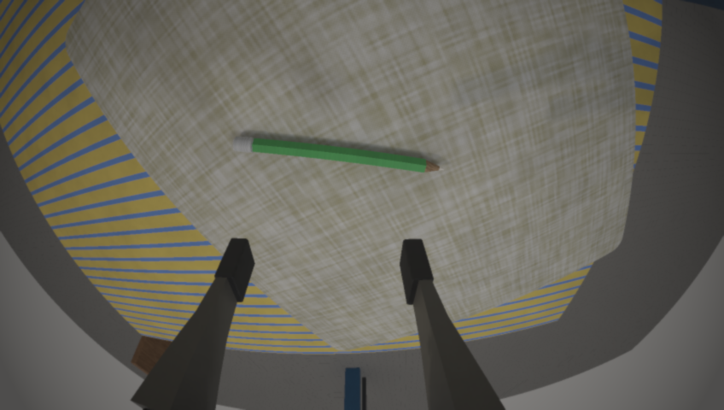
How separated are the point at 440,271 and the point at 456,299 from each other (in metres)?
0.057

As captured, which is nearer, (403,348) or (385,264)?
(385,264)

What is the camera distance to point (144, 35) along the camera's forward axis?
13.3 centimetres

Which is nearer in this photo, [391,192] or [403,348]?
[391,192]

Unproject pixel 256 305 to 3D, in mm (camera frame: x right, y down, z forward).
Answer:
(-121, 115, 301)

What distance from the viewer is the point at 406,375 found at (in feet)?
7.668

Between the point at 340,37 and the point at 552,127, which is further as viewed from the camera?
the point at 552,127

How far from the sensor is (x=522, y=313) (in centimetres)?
32.3

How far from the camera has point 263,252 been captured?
249mm

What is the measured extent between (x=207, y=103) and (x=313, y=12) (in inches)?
3.67

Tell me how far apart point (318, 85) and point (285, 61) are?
2.5cm

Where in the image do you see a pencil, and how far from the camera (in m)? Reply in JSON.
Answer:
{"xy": [333, 154], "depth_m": 0.182}

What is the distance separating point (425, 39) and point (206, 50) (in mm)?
137

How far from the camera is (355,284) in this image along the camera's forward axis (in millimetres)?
274

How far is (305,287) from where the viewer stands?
27.7 centimetres

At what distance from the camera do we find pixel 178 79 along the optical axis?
0.155 m

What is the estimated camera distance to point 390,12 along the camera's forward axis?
0.454ft

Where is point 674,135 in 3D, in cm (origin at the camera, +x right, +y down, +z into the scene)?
(179.5, -40.0, 90.5)
